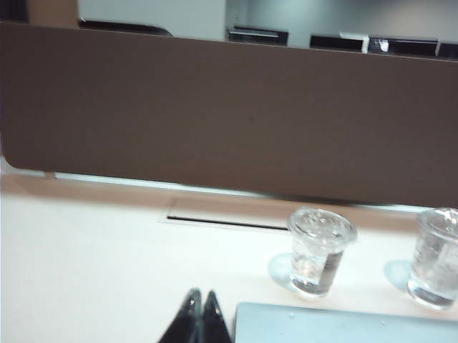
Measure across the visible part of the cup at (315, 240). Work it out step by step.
Physical span: about 12.5 cm
Endpoints: (292, 285), (331, 211)
Apparent span = sqrt((331 - 292)^2 + (285 - 211)^2) = 84 px
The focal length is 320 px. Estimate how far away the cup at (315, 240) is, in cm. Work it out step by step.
Depth = focal length * physical span / apparent span = 320 * 12.5 / 84 = 47.6 cm
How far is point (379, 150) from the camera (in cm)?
70.4
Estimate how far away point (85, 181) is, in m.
0.786
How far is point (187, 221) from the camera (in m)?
0.645
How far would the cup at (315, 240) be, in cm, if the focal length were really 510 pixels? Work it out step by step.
Depth = focal length * physical span / apparent span = 510 * 12.5 / 84 = 75.9 cm
